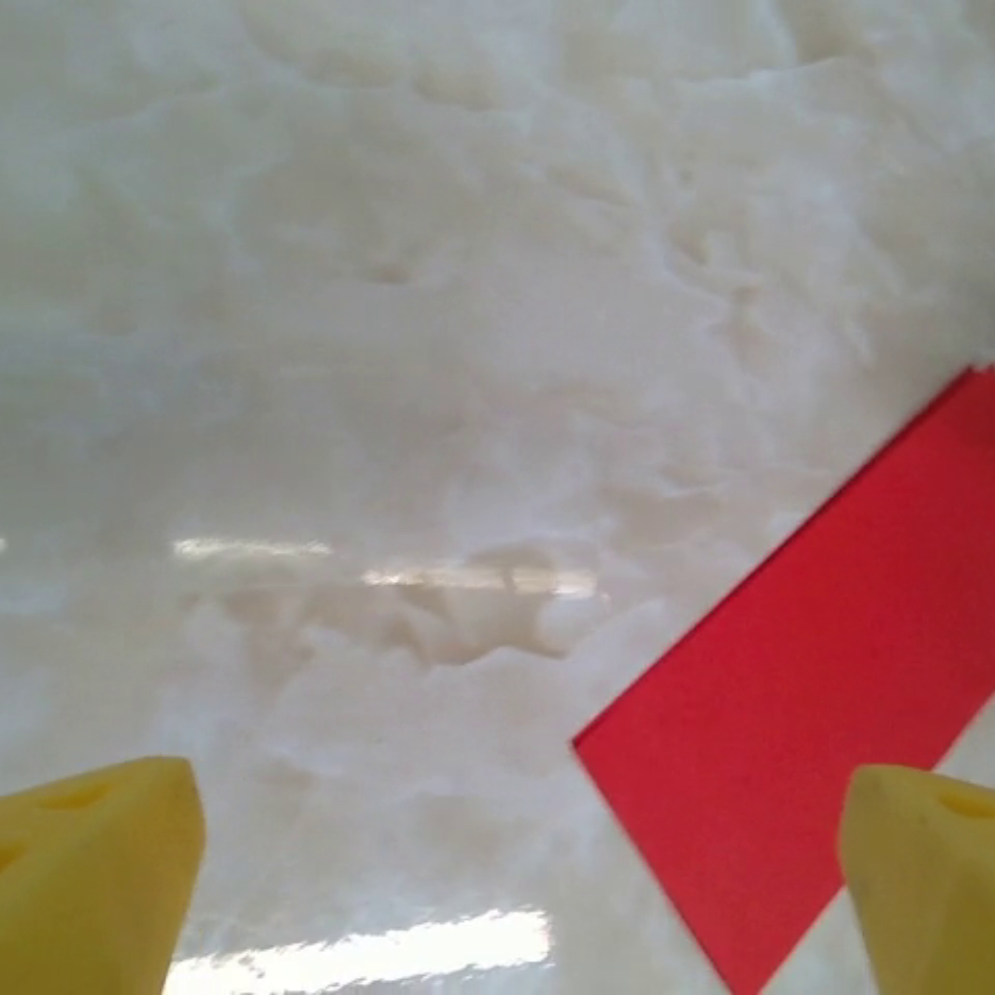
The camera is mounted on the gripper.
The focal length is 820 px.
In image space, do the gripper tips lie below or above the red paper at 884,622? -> Below.
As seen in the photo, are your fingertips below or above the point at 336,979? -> Above.
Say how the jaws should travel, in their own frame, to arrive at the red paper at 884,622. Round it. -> 11 cm to the right, 7 cm down, 14 cm forward.
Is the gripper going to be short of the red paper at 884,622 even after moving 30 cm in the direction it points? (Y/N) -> N.
